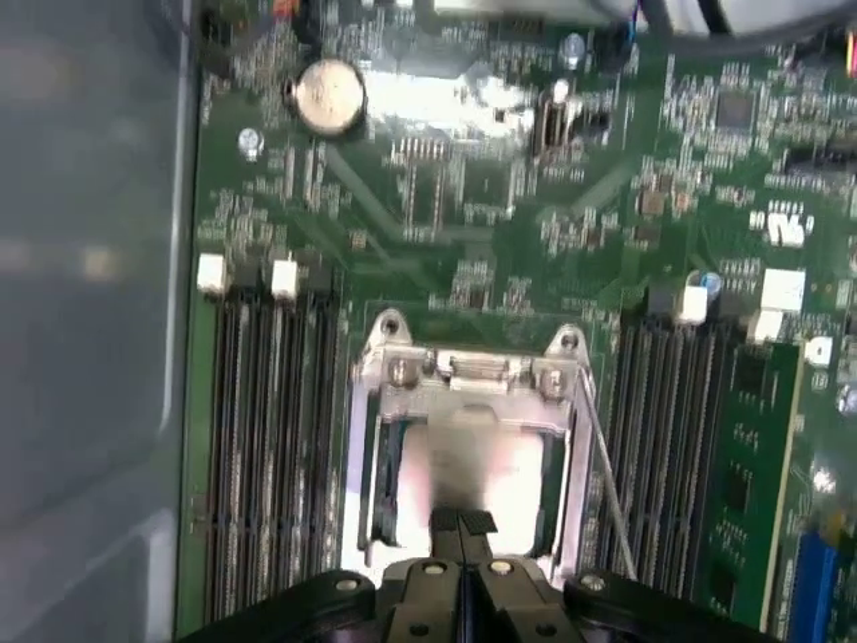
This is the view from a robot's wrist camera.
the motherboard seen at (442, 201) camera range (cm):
16
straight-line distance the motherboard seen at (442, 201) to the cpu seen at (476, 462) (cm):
8
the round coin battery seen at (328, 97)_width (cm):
2
